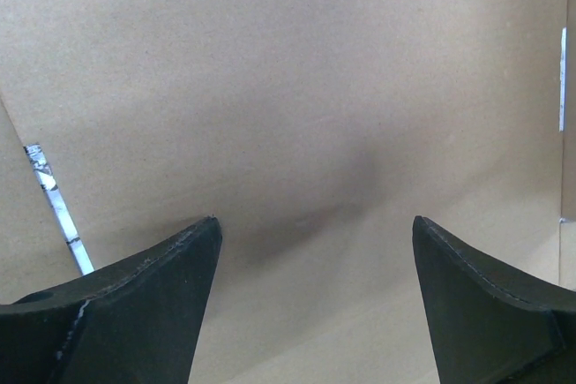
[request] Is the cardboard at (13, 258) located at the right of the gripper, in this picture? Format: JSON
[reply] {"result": false}
